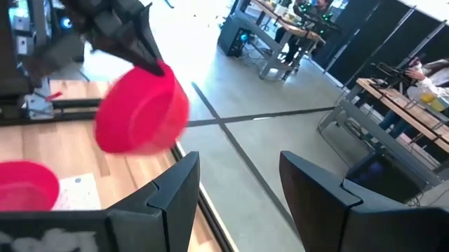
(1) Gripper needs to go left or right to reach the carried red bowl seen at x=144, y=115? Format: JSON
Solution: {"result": "left"}
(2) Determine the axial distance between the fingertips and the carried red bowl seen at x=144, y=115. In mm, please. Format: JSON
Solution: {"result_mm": 185}
